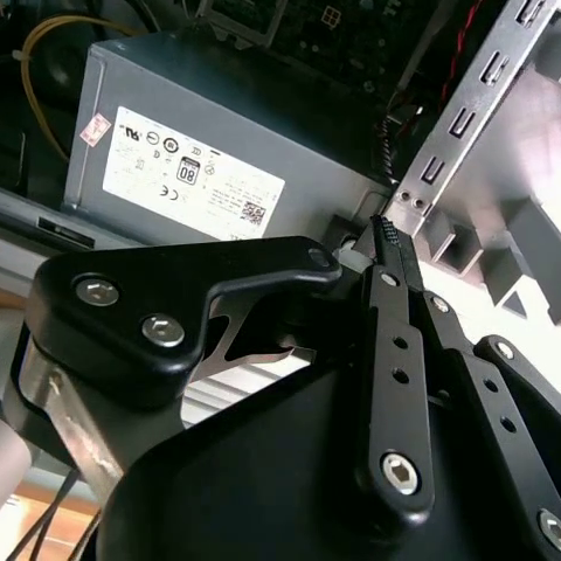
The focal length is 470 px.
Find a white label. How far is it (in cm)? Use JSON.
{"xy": [161, 170], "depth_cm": 21.2}
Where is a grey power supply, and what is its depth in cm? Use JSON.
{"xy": [206, 143], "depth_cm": 20.5}
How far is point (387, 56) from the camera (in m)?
0.310
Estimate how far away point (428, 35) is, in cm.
17.7
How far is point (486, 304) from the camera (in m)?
0.434
